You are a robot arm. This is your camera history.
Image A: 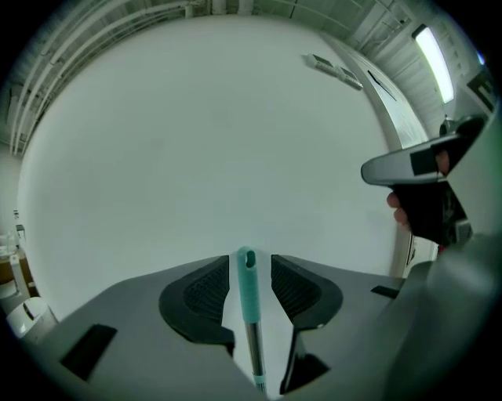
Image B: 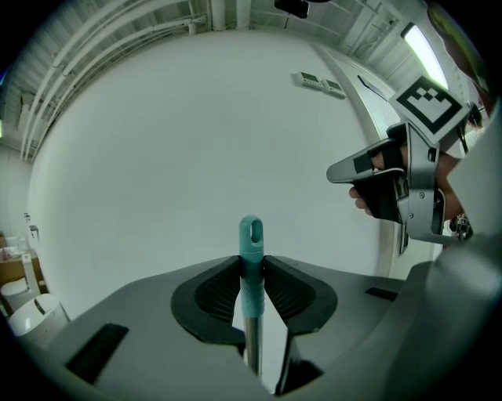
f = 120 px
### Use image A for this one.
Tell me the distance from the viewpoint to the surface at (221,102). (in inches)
Depth: 6.3 inches.

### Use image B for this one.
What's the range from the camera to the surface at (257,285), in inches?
Around 3.7 inches.

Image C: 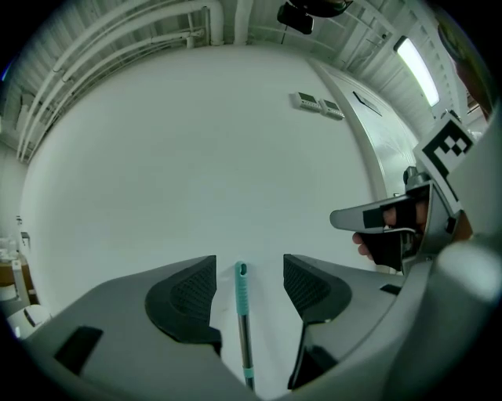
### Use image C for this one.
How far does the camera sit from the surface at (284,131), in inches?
The surface at (284,131) sits about 11.5 inches away.

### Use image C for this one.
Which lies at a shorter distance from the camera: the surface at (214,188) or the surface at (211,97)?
the surface at (214,188)

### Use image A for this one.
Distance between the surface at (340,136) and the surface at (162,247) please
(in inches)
Best guess: 14.2 inches.

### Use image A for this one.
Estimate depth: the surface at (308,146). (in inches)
Roughly 6.8 inches.

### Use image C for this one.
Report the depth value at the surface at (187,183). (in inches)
About 9.1 inches from the camera.

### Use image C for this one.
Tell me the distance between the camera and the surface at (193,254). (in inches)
Depth: 8.0 inches.

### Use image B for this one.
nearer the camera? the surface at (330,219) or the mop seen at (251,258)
I'd say the mop seen at (251,258).

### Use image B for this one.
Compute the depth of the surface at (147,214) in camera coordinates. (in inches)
8.5 inches.

